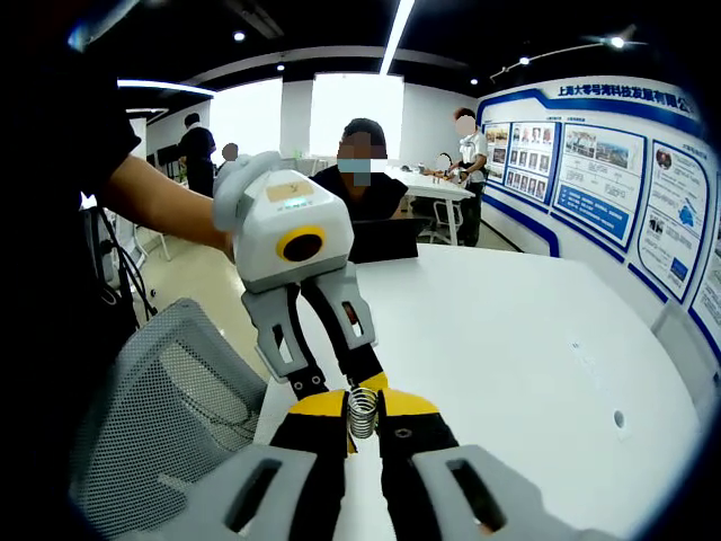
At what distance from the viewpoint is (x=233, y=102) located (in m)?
3.35

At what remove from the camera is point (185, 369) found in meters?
0.19

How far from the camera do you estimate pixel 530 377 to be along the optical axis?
0.30 meters

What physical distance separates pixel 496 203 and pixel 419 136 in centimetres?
190.3

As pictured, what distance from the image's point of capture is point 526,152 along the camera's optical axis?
2380mm

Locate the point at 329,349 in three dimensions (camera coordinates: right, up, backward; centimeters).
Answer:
(-5.6, -11.2, -36.0)

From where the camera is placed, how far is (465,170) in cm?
217.5

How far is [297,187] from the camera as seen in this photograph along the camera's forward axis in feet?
0.40

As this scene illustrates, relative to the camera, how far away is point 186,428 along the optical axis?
6.49 inches

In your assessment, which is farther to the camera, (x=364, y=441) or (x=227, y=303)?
(x=227, y=303)

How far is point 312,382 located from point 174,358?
0.18 m

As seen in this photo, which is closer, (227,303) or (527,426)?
(527,426)

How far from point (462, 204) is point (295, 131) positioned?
11.524ft

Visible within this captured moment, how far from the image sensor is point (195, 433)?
0.567 feet

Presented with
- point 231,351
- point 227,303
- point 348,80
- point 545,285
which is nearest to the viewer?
point 231,351

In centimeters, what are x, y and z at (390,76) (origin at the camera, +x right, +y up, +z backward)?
(48.4, 384.2, -327.2)

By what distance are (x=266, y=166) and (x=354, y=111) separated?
15.368 ft

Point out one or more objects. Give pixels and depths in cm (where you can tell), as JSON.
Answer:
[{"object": "grey mesh chair", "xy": [170, 395]}, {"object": "spring", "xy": [361, 414], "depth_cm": 10.5}]
